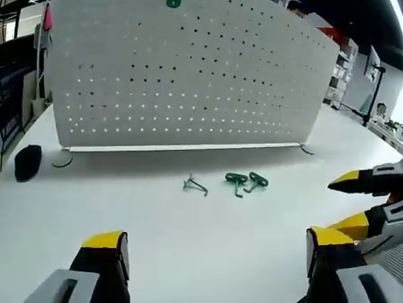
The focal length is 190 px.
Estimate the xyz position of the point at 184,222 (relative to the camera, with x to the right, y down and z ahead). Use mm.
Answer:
(-27, 106, 261)

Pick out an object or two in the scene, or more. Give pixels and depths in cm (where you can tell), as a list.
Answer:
- white table [152, 227]: 24.2 cm
- black computer mouse [26, 162]
- upright white pegboard [179, 69]: 32.1 cm

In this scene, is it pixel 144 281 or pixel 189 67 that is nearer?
pixel 144 281

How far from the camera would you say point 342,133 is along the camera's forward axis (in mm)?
872

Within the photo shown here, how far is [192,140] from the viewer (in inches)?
16.64

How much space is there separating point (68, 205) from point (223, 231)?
9.78 inches

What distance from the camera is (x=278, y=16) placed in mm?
299

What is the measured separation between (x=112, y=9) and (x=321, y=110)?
149.3 cm

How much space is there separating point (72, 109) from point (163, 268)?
0.317 metres

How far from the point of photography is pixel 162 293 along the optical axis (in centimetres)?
16.5

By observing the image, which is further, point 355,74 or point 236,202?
point 355,74

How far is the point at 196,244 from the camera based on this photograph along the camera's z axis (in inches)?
9.15

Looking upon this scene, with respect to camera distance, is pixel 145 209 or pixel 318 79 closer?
pixel 145 209

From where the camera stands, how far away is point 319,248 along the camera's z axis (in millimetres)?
68

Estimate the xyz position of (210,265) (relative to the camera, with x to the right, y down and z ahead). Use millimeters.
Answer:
(10, 148, 207)

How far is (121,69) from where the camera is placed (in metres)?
0.286

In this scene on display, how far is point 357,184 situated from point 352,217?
6.7cm

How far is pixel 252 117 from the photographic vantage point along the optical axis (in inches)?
17.34
